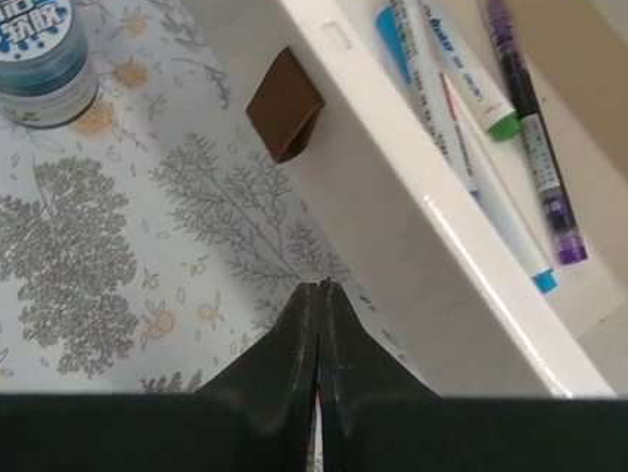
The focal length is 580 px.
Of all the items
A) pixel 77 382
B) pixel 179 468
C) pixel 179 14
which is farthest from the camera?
pixel 179 14

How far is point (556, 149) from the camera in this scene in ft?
0.77

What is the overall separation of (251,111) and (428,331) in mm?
87

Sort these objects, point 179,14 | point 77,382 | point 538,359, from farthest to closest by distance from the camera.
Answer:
point 179,14 > point 77,382 > point 538,359

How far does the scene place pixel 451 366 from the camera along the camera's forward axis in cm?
17.1

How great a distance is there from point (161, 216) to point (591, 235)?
0.800ft

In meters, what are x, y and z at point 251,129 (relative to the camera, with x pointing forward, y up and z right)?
(0.386, 0.071, -0.042)

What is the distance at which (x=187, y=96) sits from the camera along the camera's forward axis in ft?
1.26

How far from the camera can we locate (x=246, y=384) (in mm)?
83

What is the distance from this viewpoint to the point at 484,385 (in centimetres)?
15.9

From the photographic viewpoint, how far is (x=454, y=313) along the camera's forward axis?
15.3cm

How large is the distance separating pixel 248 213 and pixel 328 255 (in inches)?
2.26

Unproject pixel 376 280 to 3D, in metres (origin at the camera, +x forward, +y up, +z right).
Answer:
(0.188, -0.014, 0.020)

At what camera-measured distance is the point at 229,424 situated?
37 millimetres

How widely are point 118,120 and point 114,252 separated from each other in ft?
0.29

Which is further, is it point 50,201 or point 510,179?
point 50,201

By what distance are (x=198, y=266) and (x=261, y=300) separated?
0.04 meters

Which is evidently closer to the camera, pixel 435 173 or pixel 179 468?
pixel 179 468

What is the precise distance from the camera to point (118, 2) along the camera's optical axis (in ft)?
1.29

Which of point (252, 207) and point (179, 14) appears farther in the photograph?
point (179, 14)

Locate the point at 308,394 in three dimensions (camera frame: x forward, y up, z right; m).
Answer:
(0.082, -0.022, -0.001)

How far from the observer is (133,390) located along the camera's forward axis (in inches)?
12.90

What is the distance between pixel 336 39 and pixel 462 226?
5.8 cm
